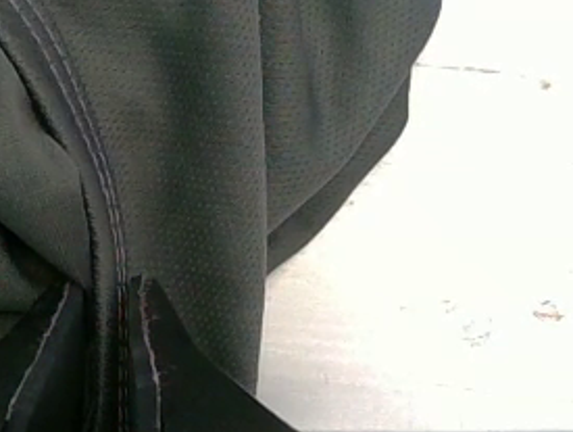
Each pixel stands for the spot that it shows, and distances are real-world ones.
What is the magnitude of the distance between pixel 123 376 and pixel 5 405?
5.2 cm

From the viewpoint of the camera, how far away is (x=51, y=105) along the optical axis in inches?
5.23

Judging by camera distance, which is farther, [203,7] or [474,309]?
[474,309]

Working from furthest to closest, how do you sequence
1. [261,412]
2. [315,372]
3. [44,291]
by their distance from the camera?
[315,372]
[44,291]
[261,412]

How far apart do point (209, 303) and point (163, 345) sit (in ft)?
0.14

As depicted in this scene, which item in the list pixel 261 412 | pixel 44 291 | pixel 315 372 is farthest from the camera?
pixel 315 372

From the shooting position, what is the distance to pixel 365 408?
17.6 cm

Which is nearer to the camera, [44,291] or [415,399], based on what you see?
[44,291]

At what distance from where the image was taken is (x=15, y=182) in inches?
5.11

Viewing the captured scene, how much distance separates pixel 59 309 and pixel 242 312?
40mm

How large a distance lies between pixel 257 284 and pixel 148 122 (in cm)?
3.6

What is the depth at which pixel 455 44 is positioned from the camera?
0.19 meters

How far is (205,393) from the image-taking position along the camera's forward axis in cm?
9.3

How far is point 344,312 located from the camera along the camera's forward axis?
0.18m

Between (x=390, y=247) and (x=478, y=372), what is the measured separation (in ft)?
0.10

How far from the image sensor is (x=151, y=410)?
87 mm

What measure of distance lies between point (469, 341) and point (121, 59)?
93 millimetres

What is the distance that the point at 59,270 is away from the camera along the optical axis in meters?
0.14

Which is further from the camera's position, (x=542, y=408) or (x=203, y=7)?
(x=542, y=408)

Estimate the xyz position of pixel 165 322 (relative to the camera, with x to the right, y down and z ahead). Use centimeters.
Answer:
(-1.8, 1.6, 11.9)

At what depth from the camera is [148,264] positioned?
14.7 cm

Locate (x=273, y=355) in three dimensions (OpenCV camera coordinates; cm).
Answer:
(-0.3, 3.0, 17.6)

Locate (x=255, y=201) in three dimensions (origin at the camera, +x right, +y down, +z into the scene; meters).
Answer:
(-0.006, -0.003, 0.150)
